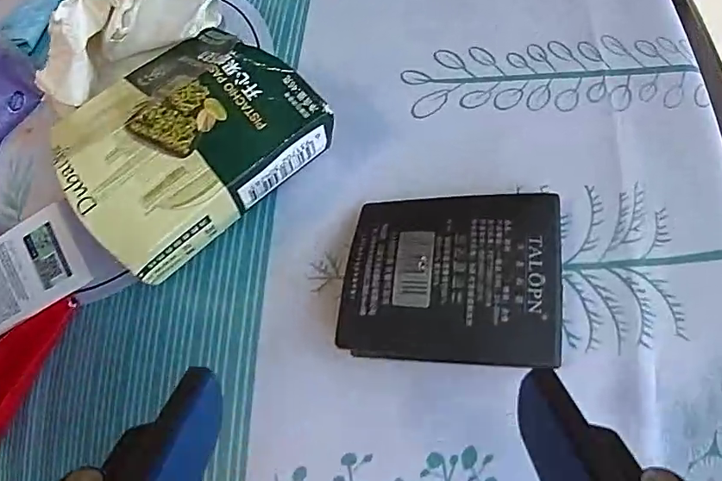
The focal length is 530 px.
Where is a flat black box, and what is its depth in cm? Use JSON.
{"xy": [455, 272], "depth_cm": 16.8}
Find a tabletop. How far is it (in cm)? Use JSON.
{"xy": [542, 5], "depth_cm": 21.8}
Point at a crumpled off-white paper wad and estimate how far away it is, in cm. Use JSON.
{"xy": [128, 22], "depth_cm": 19.2}
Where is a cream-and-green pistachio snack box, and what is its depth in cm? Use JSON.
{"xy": [188, 152], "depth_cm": 17.7}
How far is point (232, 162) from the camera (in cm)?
17.8
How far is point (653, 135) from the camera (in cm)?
18.2
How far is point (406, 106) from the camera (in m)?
0.212
